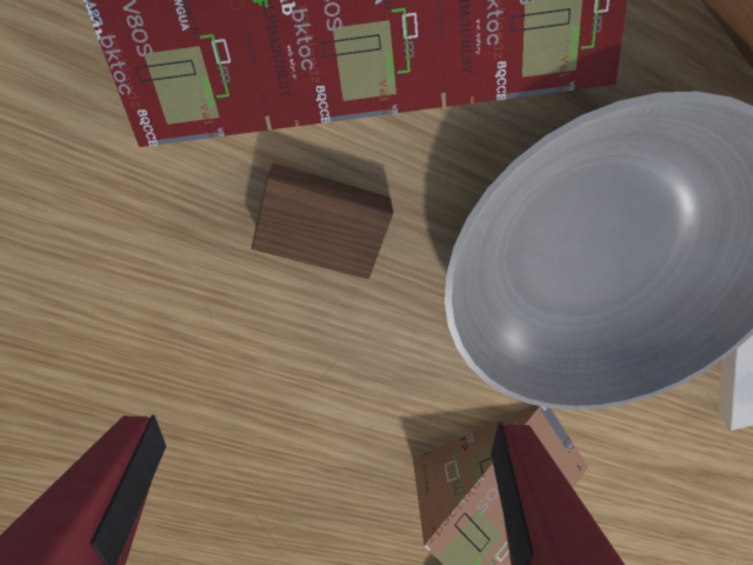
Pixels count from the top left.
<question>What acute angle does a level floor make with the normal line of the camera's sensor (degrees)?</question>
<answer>about 58 degrees</answer>
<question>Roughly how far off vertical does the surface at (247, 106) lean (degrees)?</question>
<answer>about 90 degrees</answer>
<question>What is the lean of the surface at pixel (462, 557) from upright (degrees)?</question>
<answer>about 58 degrees</answer>
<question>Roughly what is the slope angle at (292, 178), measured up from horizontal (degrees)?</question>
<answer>about 89 degrees</answer>
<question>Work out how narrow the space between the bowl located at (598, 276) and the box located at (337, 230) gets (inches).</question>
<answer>about 1.2 inches</answer>
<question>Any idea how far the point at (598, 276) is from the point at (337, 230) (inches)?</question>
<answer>about 5.4 inches</answer>
